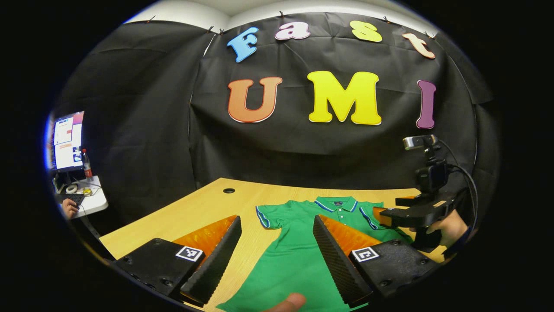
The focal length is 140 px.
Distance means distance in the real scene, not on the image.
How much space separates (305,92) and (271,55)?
36.7 cm

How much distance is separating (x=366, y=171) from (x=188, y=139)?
98.7 centimetres

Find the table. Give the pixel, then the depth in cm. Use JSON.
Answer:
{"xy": [194, 212], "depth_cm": 35.2}

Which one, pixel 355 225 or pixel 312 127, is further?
pixel 312 127

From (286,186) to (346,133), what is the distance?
38.9 cm

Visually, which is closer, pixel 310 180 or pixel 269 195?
pixel 269 195

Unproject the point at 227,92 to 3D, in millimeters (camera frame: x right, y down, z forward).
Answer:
(-269, -411, 652)

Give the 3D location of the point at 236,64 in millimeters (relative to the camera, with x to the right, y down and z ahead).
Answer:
(-240, -639, 636)

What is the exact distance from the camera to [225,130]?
2.212ft

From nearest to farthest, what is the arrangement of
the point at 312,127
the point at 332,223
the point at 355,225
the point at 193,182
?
the point at 332,223
the point at 355,225
the point at 312,127
the point at 193,182

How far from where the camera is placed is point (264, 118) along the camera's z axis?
0.632 meters

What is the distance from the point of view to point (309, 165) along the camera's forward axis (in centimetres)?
62.3

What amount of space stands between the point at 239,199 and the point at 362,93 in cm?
75.5

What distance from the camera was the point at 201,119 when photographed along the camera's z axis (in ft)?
2.267

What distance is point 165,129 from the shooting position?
0.553m

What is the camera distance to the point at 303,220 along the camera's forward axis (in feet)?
1.126

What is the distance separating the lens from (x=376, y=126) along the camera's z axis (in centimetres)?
51.6

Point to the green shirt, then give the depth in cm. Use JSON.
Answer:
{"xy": [298, 255], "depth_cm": 22.6}

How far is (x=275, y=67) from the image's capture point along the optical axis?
0.607 m
